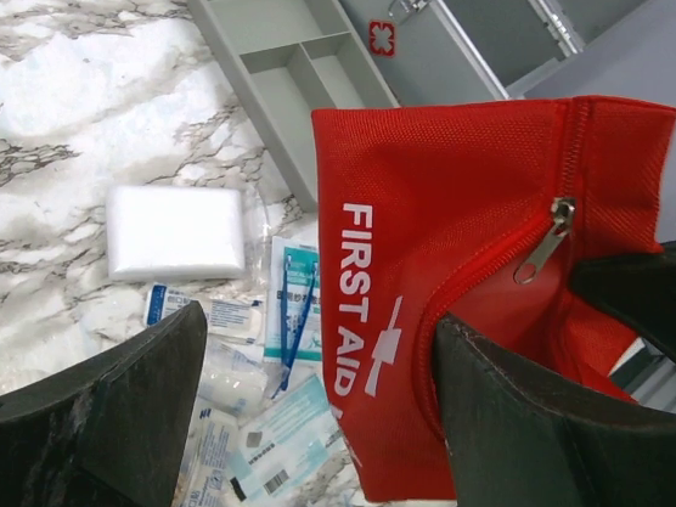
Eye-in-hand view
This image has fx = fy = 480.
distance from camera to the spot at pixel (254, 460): 33.8 centimetres
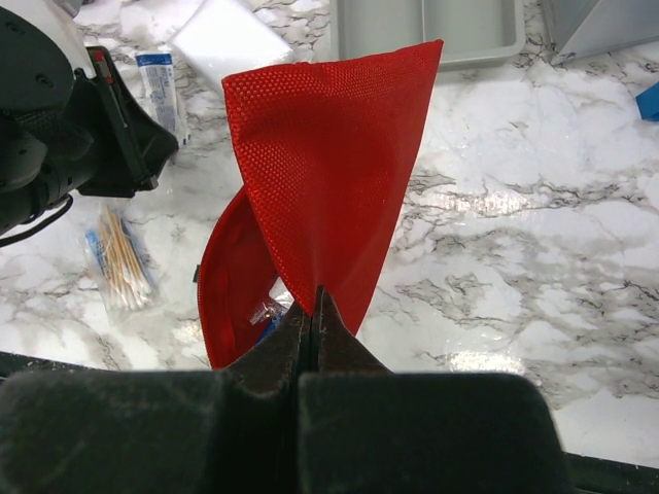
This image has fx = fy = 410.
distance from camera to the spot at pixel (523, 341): 32.3 centimetres
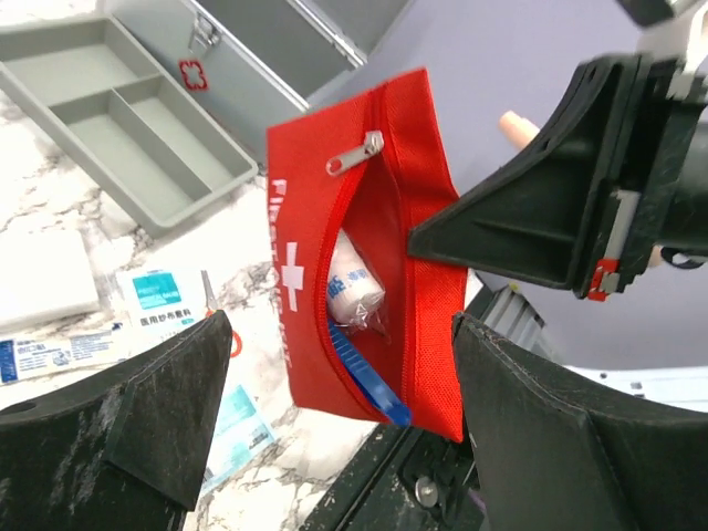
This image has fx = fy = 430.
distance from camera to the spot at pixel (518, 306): 71.7 centimetres
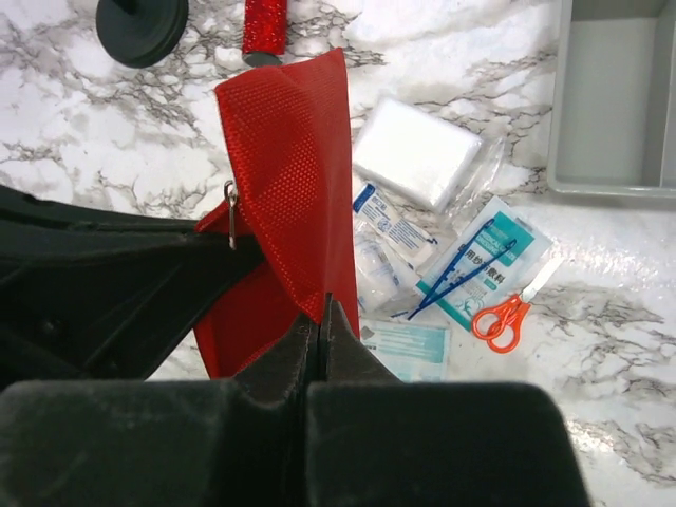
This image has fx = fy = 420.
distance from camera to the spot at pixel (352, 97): 38.5 centimetres
